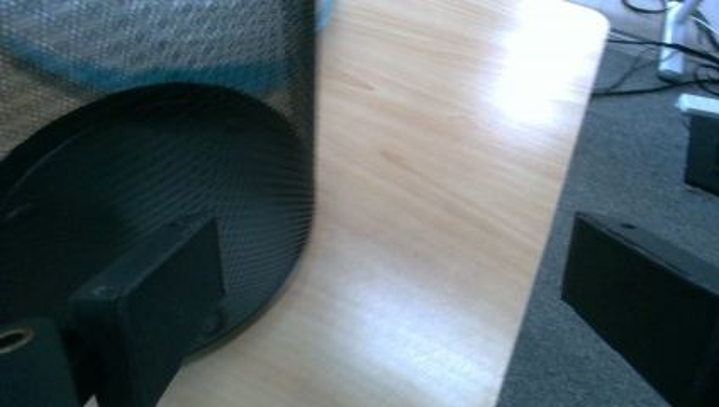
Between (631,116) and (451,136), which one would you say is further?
(631,116)

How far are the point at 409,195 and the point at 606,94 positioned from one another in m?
1.354

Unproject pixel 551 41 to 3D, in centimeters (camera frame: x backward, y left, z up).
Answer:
(-33.3, -17.6, 14.7)

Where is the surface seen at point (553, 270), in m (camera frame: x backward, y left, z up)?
(-0.927, -0.492, -0.170)

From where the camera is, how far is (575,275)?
3.53 inches

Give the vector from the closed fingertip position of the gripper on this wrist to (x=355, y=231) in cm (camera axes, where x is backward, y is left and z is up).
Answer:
(-11.1, 1.1, -1.1)

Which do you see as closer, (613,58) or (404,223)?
(404,223)

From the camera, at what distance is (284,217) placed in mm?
220

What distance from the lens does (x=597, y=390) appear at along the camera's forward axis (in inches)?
31.11

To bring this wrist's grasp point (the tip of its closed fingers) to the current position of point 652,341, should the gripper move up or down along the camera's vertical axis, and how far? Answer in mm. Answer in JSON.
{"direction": "down", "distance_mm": 21}

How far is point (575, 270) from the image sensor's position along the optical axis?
3.53 inches

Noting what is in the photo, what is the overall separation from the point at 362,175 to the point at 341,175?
0.013 meters

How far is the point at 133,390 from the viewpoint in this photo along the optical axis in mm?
60

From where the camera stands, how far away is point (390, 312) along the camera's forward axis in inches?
7.82

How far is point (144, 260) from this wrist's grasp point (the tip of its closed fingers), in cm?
6.6

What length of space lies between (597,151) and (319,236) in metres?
1.183

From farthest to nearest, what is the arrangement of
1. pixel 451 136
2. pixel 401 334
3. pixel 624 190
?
pixel 624 190
pixel 451 136
pixel 401 334

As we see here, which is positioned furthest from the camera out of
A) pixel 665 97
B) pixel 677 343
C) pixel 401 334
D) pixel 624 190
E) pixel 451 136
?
pixel 665 97

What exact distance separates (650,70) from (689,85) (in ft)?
0.430

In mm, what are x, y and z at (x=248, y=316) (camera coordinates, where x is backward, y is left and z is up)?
(-190, 57, -59)

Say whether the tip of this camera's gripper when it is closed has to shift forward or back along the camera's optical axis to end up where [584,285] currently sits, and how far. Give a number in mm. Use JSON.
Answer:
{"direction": "back", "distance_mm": 25}

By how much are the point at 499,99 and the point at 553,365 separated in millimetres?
758

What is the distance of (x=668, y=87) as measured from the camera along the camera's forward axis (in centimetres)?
128.3

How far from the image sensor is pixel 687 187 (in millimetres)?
1057

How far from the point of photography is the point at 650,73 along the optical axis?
1.318 metres

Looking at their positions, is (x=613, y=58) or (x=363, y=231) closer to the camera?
(x=363, y=231)

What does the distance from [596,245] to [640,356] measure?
2.4cm
